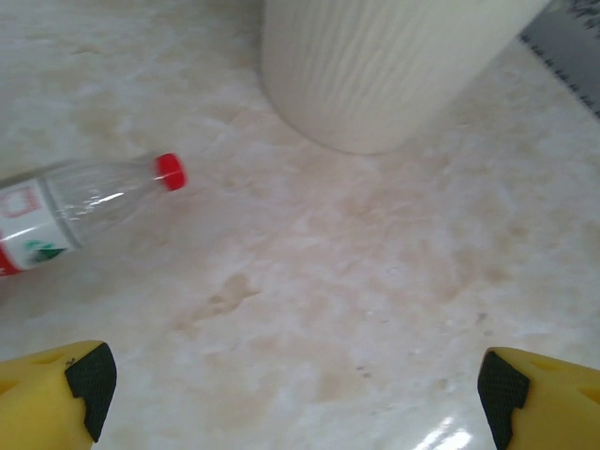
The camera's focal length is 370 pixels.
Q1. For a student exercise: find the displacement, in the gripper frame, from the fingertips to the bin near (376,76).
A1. Travel 0.066 metres right, 0.051 metres up and 0.259 metres forward.

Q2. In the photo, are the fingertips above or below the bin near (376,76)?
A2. The fingertips appear below the bin near (376,76) in the photo.

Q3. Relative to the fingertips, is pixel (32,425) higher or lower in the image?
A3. In the image, pixel (32,425) appears lower than the fingertips.

